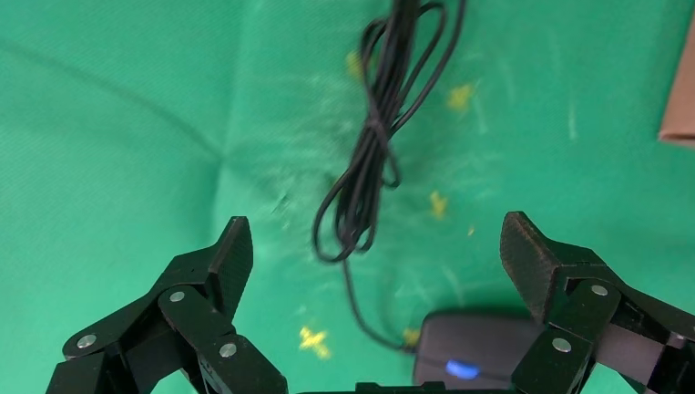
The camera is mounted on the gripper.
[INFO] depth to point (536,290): 121 millimetres
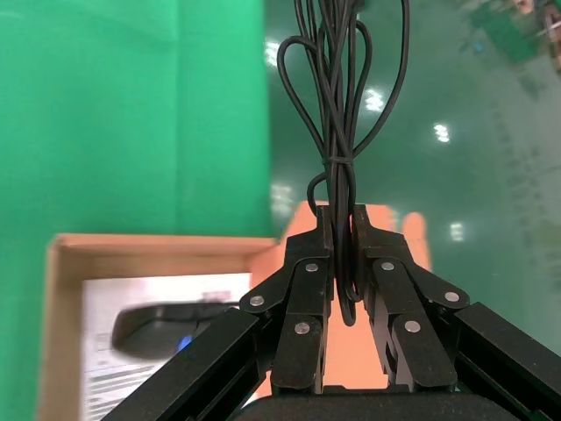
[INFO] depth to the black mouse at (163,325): 313 millimetres
